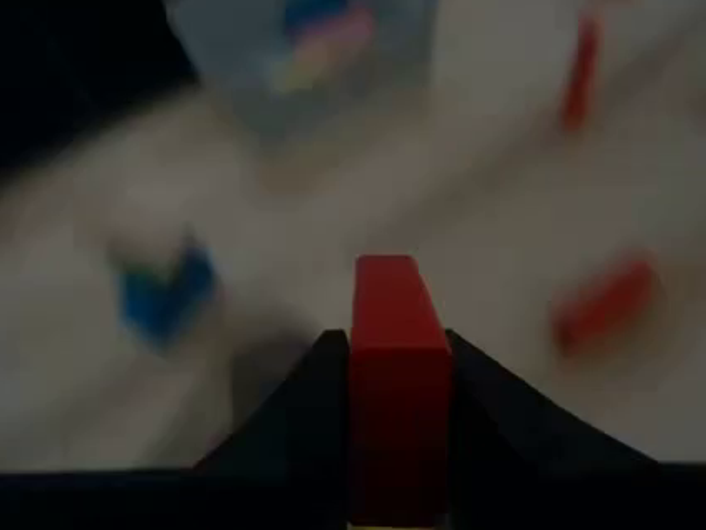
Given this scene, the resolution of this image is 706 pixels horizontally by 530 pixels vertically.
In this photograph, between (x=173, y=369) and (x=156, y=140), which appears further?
(x=156, y=140)

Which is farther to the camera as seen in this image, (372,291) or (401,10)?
(401,10)

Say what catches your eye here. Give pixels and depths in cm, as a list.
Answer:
- long red wooden bar block (399, 369): 7.9 cm

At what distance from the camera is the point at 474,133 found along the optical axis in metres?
0.405

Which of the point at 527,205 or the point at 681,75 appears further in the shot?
the point at 681,75

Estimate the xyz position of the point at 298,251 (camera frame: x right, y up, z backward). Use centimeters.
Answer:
(-3.8, 0.9, -36.7)

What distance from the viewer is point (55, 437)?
317mm

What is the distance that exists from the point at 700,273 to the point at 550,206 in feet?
0.313

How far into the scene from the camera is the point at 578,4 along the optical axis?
1.545ft

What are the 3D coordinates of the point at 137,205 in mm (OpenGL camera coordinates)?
(-166, 46, -408)

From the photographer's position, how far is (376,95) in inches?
17.33

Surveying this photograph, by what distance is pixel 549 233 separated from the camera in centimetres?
35.1

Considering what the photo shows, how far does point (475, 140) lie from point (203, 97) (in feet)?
0.782

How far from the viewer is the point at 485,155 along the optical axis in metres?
0.392

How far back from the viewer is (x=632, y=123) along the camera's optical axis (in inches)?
15.40

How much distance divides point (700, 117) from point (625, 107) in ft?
0.164

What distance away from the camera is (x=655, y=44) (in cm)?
43.2
